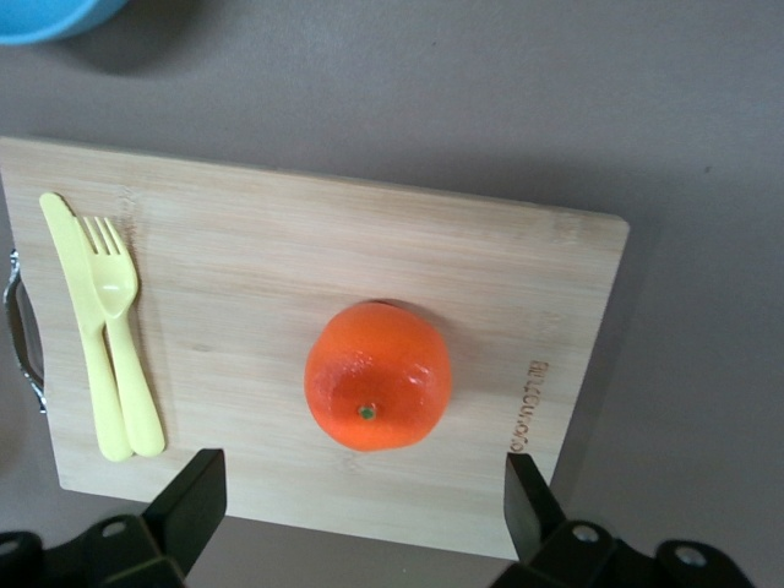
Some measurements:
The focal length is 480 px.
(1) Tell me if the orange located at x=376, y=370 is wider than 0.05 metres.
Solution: yes
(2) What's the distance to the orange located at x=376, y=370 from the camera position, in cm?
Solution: 22
